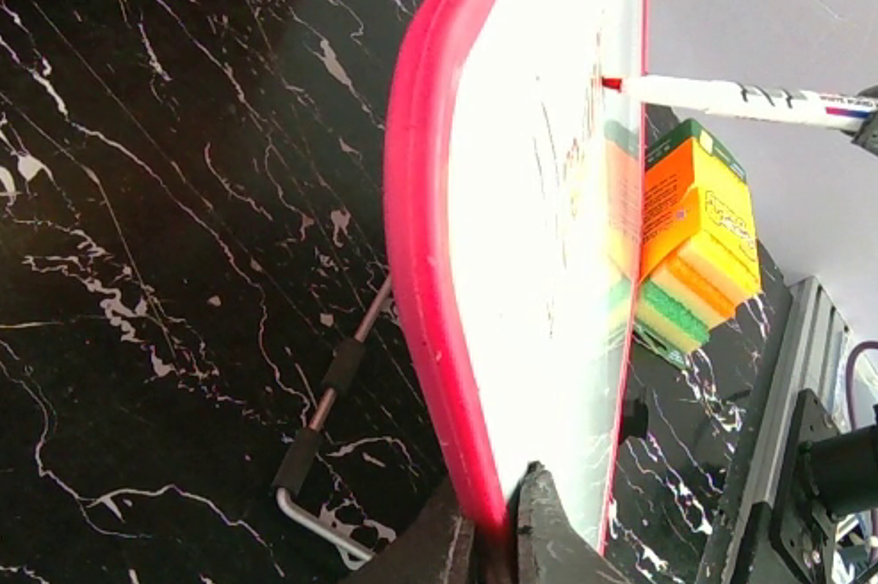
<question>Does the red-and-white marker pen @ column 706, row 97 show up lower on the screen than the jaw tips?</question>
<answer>no</answer>
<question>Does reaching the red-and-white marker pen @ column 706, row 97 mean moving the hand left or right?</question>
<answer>right</answer>
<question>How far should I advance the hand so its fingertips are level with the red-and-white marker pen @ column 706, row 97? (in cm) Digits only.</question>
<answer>13.2</answer>
